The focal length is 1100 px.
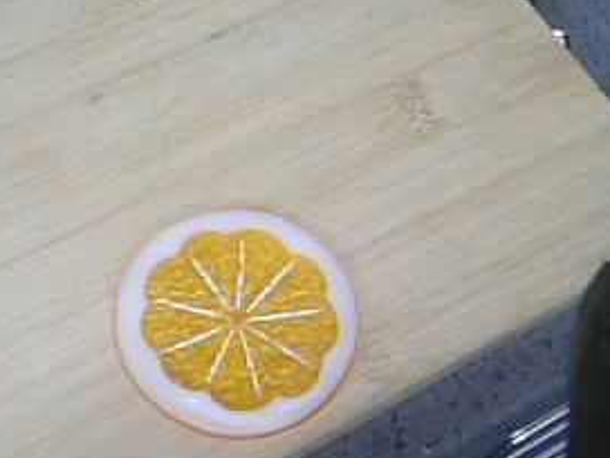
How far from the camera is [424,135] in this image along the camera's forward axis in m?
0.296

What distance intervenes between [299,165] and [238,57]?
0.037 m

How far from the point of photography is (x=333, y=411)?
0.858 ft

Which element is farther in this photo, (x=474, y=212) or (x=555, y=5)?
(x=555, y=5)

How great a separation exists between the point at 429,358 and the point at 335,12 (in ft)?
0.338

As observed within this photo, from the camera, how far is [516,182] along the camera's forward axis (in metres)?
0.292

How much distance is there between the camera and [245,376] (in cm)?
26.0

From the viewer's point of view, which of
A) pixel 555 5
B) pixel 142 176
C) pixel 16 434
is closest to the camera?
pixel 16 434

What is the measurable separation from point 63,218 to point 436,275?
0.311 ft

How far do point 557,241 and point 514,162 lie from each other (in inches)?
0.94

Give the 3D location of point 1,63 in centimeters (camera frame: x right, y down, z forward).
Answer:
(-8.3, -4.5, 29.4)

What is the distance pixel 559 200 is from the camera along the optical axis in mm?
290

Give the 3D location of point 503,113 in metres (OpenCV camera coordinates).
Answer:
(0.054, -0.031, 0.301)

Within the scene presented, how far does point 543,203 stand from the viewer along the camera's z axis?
29.0 cm

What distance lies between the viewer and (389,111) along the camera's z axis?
298 mm

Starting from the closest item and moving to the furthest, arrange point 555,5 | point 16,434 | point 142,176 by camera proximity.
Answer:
point 16,434
point 142,176
point 555,5

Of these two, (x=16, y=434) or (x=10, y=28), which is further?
(x=10, y=28)

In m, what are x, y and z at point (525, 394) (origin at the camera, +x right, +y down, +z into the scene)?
(0.055, 0.041, 0.285)

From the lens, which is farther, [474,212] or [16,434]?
[474,212]

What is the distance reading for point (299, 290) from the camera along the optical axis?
271 mm

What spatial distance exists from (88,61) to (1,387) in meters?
0.093

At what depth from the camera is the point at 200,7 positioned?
308mm

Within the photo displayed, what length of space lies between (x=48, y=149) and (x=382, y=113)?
9.0cm
